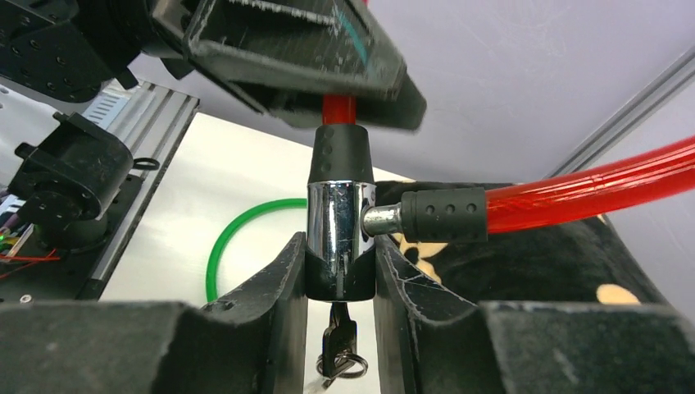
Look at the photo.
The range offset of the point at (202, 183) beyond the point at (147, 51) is 29 centimeters.
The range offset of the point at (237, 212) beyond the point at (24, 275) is 15 centimeters.
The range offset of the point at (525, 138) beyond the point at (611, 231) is 20 centimeters.
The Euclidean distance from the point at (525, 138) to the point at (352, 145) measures 67 centimeters.
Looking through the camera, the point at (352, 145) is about 12 centimeters away.
